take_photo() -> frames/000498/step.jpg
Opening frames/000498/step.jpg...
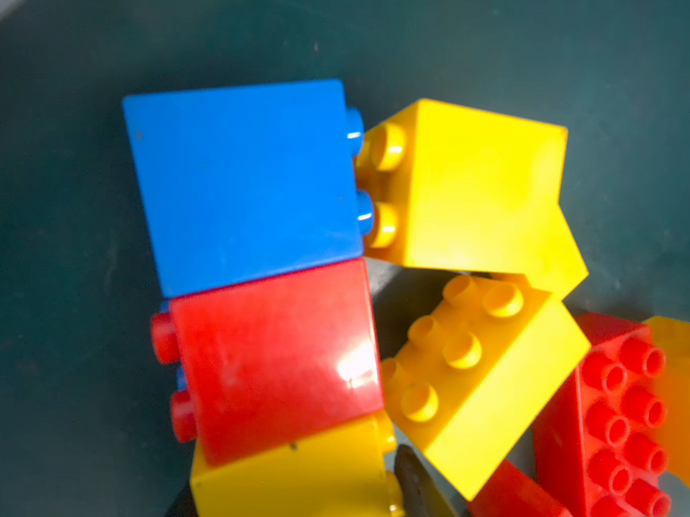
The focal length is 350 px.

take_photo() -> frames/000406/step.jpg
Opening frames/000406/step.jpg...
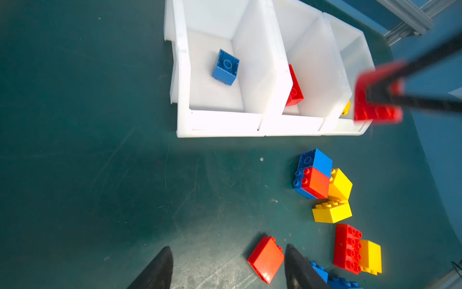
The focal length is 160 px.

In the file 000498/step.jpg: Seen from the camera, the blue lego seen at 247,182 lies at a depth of 64mm.
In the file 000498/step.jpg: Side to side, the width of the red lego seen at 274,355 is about 38mm.
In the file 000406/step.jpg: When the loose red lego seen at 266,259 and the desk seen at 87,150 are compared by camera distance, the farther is the loose red lego.
